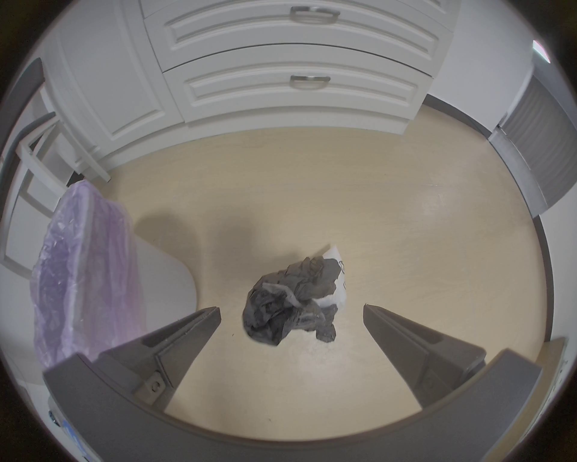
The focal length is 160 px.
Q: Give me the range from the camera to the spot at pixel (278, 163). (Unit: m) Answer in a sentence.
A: The depth is 0.404 m.
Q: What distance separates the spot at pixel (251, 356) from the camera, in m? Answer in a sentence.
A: It's roughly 0.228 m from the lens.
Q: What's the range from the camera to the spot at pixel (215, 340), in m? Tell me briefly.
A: 0.238 m or so.
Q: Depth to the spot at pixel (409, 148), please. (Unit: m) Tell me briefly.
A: Maybe 0.451 m.
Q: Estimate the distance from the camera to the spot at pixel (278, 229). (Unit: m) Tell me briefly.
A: Somewhere near 0.325 m.
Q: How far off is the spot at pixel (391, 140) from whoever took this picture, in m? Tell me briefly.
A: Looks like 0.460 m.
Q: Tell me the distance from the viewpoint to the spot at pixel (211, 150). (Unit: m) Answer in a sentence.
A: The spot at pixel (211, 150) sits about 0.442 m away.
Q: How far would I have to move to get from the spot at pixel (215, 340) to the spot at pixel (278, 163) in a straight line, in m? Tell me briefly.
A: ~0.435 m
